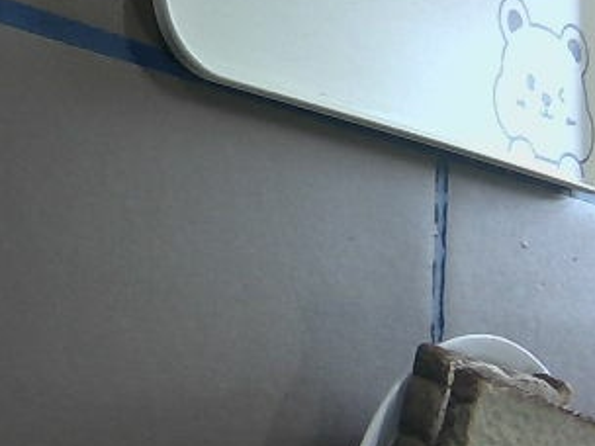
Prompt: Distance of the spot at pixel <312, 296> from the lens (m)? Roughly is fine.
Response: 0.42 meters.

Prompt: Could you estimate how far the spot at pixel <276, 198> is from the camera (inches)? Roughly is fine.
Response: 16 inches.

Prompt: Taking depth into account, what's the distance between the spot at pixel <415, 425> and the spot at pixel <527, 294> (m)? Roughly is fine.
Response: 0.17 meters.

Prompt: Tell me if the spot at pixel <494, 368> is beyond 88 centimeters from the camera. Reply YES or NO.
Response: NO.

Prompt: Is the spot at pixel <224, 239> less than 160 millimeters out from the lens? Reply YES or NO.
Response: NO.

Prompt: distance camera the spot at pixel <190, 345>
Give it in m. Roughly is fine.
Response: 0.36 meters.

